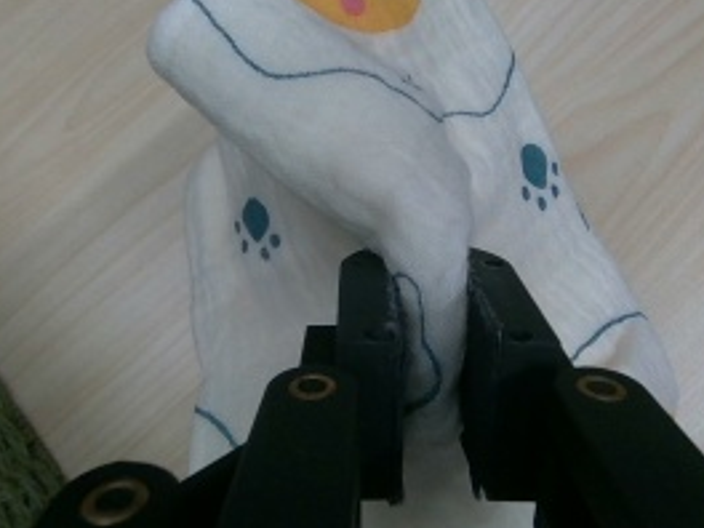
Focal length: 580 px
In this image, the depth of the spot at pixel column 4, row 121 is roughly 27.3 cm.
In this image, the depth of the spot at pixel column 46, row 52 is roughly 27.7 cm.
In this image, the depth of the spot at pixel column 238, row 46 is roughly 8.9 cm.
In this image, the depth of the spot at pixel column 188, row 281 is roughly 25.3 cm.
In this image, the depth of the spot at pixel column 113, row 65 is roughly 27.3 cm.
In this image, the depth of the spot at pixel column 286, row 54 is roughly 8.7 cm.
